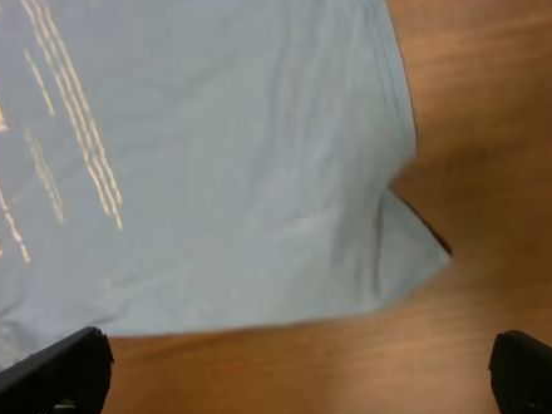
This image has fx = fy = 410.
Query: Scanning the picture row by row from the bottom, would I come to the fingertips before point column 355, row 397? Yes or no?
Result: No.
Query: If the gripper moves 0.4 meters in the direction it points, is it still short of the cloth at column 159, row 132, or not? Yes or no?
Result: no
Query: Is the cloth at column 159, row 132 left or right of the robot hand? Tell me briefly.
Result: Confirmed: left.
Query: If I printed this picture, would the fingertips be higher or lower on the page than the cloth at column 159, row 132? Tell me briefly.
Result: In the picture, the fingertips appear lower than the cloth at column 159, row 132.
